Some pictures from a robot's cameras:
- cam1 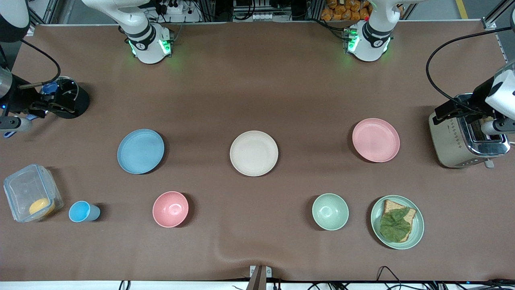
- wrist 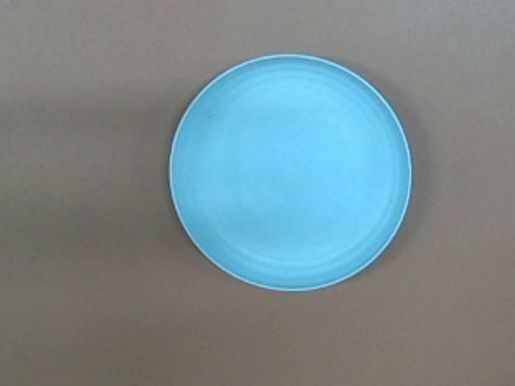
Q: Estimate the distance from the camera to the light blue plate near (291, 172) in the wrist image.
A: 56.8 cm, roughly.
